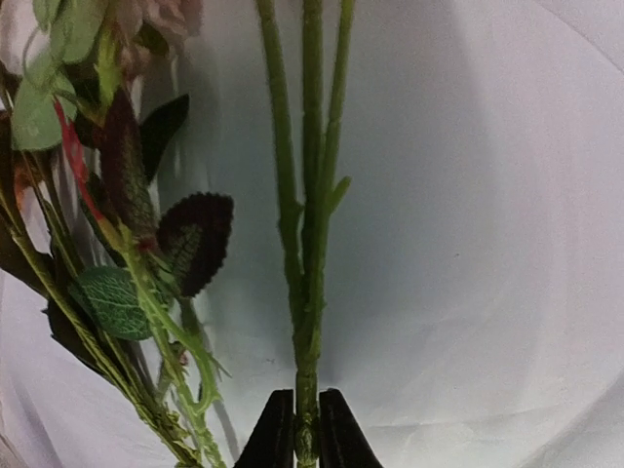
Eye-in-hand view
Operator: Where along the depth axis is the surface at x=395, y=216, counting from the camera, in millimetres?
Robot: 88 millimetres
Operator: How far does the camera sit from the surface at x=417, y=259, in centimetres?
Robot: 8.7 centimetres
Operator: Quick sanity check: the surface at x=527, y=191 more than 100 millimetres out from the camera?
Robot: nope
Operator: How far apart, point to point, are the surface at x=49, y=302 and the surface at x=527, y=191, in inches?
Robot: 7.2 inches
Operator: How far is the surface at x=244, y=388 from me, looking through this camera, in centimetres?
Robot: 11.0 centimetres
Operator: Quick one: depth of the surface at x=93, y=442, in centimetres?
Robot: 15.8 centimetres
